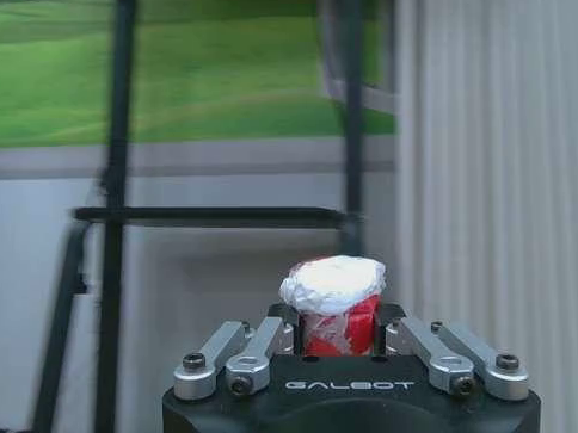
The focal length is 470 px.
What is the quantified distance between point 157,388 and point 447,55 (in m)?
0.976

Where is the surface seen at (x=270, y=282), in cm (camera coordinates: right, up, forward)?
(-4.2, -15.1, 108.1)

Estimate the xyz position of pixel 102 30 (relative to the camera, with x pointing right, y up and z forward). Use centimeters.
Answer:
(-48.8, 48.8, 123.0)

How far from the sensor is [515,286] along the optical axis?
2.709 ft

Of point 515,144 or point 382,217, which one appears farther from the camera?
point 382,217

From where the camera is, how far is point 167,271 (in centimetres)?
114.2

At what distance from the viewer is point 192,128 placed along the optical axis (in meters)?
1.153

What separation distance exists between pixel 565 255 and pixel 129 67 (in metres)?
0.970

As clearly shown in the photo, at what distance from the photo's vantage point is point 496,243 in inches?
33.12

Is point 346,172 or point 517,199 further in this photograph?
point 346,172

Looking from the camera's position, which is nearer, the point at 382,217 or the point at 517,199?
the point at 517,199

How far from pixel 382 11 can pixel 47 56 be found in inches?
34.86

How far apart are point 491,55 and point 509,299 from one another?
463 mm

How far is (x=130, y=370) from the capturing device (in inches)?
44.97

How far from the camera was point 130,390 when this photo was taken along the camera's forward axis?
1.139 metres

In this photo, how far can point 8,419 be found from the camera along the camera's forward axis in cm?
121.1

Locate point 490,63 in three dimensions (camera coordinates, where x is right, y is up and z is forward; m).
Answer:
(0.385, 0.293, 0.870)

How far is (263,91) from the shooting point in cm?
111.9

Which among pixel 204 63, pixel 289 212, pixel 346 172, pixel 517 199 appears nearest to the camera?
pixel 289 212

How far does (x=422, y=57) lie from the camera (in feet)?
2.975

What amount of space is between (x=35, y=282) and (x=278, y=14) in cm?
91.1

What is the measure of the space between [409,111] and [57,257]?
919 mm

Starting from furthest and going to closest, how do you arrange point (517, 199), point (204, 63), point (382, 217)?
point (204, 63), point (382, 217), point (517, 199)
